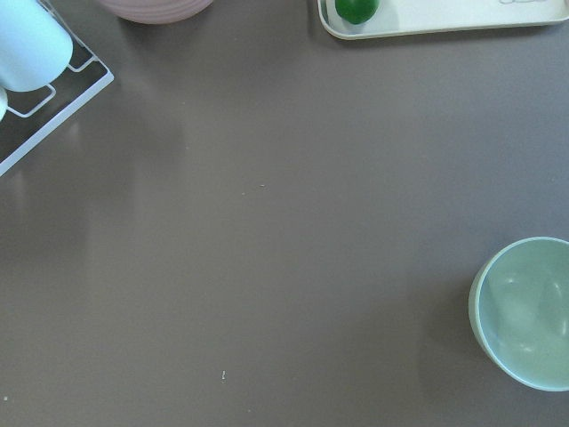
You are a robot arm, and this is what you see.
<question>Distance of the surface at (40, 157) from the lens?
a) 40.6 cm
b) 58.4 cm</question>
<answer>a)</answer>
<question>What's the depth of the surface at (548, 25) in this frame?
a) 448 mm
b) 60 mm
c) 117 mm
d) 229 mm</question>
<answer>a)</answer>
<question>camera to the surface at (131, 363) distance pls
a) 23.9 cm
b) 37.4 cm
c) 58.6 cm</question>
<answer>b)</answer>
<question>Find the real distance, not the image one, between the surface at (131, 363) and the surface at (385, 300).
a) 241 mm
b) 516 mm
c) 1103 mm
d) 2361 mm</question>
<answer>a)</answer>
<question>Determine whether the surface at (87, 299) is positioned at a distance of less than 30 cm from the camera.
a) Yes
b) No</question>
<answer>b)</answer>
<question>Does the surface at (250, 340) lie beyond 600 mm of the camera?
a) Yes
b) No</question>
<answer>b)</answer>
